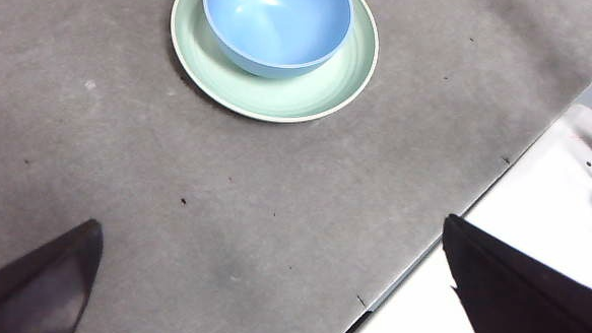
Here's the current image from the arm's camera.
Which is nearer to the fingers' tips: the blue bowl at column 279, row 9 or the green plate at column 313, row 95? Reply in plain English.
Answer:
It would be the green plate.
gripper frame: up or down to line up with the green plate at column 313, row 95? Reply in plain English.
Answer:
The gripper should go down.
